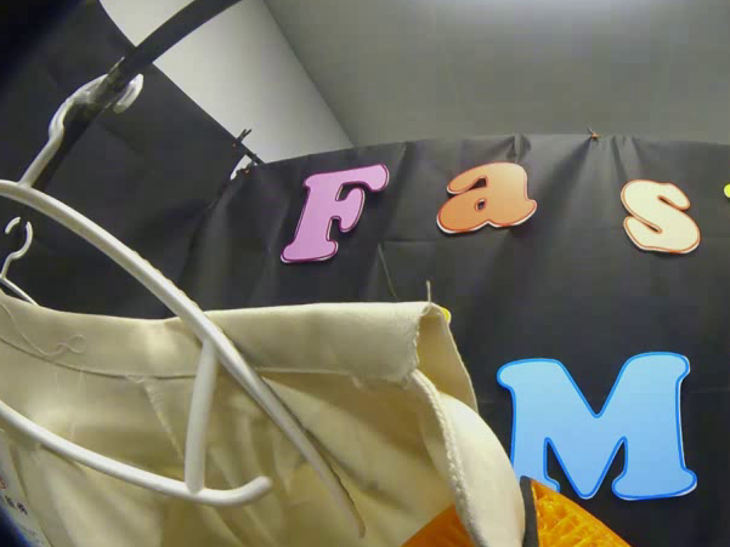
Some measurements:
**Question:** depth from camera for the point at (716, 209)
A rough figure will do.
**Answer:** 58 centimetres

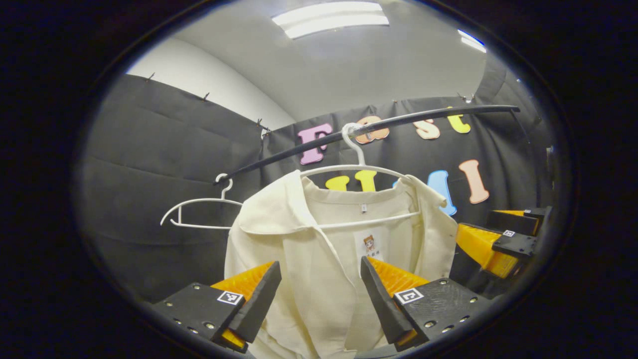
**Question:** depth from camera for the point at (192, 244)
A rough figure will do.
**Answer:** 58 centimetres

